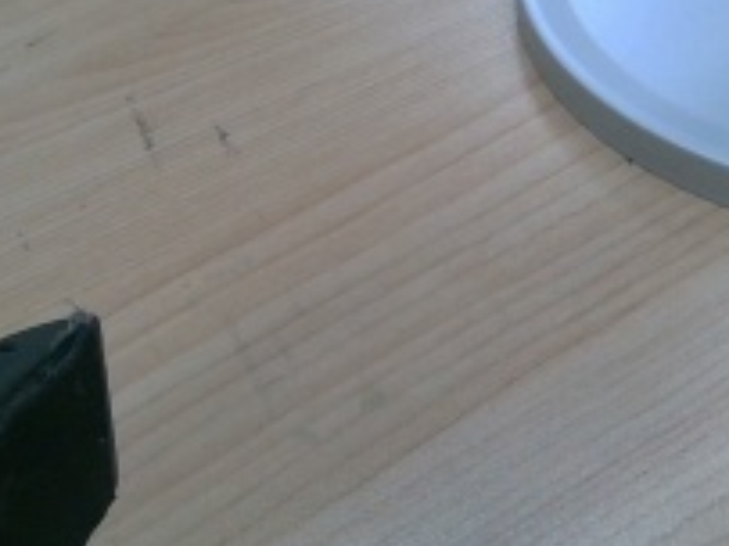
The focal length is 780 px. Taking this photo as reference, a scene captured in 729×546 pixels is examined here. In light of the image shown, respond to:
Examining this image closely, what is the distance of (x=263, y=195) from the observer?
20.9 cm

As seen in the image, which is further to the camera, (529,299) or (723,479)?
(529,299)

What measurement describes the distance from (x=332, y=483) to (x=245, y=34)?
159 millimetres

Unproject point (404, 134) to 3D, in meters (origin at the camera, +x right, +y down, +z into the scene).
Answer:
(0.011, -0.038, 0.213)

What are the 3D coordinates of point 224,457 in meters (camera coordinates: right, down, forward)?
(-0.030, 0.039, 0.164)

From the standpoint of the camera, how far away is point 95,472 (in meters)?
0.091

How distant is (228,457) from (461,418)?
50 mm

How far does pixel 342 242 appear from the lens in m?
0.194

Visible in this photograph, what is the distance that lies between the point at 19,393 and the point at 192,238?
0.130 m

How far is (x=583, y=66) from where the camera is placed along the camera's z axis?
201 mm

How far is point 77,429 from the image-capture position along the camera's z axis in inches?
3.39

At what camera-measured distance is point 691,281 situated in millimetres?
169

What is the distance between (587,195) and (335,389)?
7.8cm

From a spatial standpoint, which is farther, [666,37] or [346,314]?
[666,37]

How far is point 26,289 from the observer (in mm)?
204

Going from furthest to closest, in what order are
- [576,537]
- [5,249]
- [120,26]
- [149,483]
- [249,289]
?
[120,26], [5,249], [249,289], [149,483], [576,537]

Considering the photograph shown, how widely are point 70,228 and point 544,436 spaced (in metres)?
0.139

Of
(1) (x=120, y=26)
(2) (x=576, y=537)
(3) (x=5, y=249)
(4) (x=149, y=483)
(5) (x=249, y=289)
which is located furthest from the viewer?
(1) (x=120, y=26)

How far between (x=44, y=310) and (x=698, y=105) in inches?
6.68

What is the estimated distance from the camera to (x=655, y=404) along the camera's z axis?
0.154 m

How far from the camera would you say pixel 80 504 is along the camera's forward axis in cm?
8.7

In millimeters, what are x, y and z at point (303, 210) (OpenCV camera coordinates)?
(-16, -16, 204)

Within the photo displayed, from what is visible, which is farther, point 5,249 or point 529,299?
point 5,249
